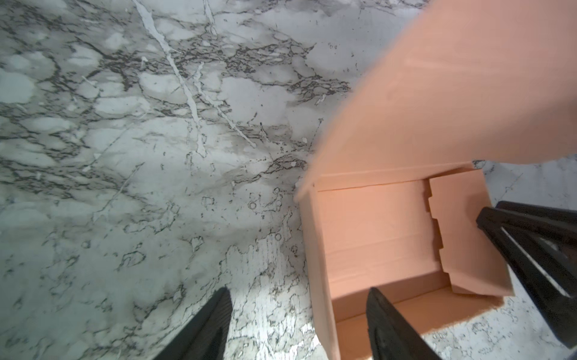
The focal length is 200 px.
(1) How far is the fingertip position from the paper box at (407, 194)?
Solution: About 14.8 centimetres from the paper box at (407, 194).
